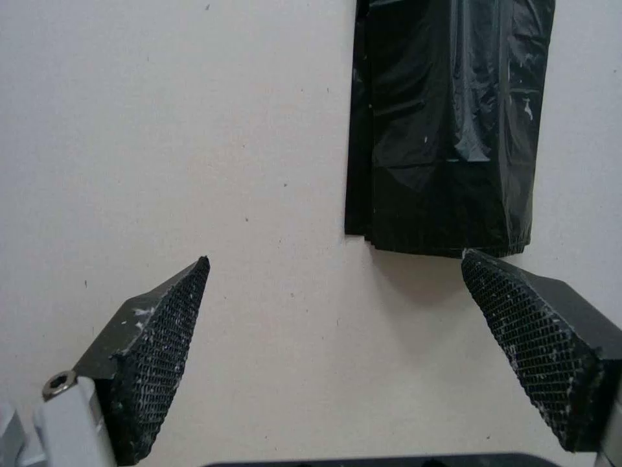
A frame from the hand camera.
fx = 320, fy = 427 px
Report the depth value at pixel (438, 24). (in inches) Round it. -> Looks like 16 inches.
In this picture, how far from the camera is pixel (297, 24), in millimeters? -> Roughly 460 millimeters from the viewpoint.
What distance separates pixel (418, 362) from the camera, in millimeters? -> Around 559 millimeters.
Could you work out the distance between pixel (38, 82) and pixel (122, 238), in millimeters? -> About 200 millimeters apart.
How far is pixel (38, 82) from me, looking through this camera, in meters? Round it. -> That's 0.45 meters.
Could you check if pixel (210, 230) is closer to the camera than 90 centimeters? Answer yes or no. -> Yes.
